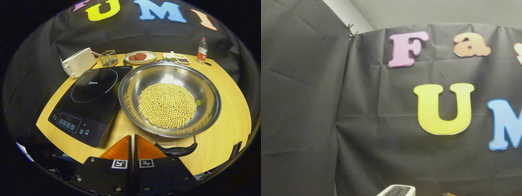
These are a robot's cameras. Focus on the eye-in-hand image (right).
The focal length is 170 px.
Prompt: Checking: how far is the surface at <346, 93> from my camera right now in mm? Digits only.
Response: 1115

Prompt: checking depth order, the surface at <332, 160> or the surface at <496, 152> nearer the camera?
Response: surface at <496, 152>

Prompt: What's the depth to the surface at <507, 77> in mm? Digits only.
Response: 860

